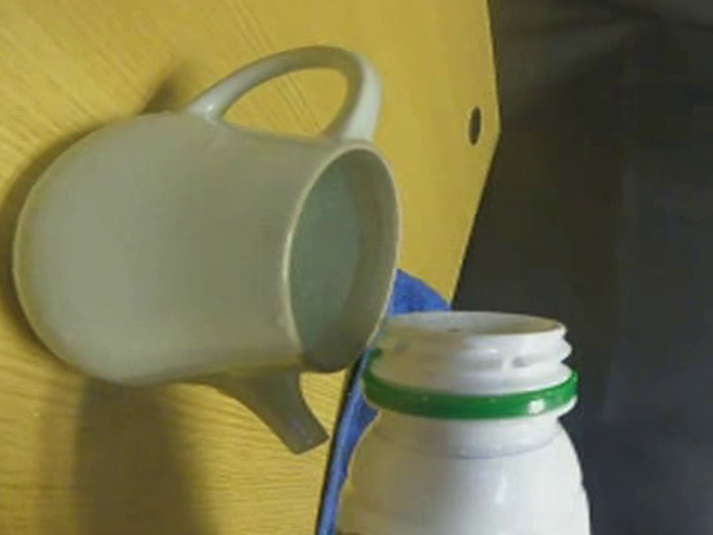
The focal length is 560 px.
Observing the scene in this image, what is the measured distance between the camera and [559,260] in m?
0.639

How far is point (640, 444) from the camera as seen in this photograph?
467 mm

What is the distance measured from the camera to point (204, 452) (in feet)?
0.635

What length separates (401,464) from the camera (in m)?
0.095

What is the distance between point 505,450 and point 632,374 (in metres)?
0.502

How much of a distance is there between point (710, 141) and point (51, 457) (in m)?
0.815

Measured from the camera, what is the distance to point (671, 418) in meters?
0.469

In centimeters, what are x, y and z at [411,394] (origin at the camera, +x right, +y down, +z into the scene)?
(1.0, 2.5, 9.4)

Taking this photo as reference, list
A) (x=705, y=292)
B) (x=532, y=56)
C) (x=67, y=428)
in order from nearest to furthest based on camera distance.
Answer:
(x=67, y=428), (x=705, y=292), (x=532, y=56)

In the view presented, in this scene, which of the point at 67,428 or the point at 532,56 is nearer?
the point at 67,428

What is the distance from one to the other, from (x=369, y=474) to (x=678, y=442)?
48.7 cm

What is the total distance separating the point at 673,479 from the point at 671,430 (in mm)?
57

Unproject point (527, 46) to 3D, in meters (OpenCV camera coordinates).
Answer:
(0.269, -0.448, 0.867)

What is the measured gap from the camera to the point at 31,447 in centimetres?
12.1

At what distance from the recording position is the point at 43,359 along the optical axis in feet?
0.417

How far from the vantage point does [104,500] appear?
14.4cm

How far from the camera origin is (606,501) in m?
0.448

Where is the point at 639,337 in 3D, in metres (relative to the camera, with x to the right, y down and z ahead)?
(0.298, 0.069, 0.537)

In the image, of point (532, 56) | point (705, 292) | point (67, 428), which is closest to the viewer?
point (67, 428)

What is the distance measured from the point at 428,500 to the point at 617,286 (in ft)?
1.868

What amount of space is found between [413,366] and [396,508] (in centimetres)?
3.0

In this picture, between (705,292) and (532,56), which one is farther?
(532,56)
